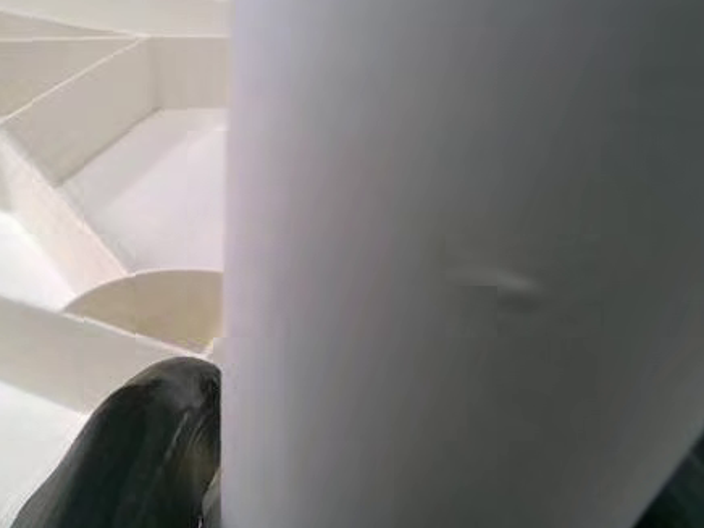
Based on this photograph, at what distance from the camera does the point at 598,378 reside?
5.2 centimetres

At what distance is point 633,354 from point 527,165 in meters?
0.018

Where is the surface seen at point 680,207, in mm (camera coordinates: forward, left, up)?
(47, -22, 4)

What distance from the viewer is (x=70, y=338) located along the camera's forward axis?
0.371ft

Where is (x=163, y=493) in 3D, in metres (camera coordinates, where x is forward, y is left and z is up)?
(0.060, 0.018, -0.022)

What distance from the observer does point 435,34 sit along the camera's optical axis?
43mm

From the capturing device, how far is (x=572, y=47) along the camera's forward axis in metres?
0.043

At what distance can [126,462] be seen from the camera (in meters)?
0.061

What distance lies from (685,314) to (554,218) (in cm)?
1.4

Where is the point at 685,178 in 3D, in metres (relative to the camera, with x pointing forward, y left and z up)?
(0.046, -0.022, 0.006)

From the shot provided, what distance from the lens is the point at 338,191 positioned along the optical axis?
0.048m

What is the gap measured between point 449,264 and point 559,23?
0.055 feet

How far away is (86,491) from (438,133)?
45 mm

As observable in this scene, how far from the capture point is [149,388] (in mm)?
72

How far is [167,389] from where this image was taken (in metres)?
0.071

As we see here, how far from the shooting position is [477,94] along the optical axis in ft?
0.143
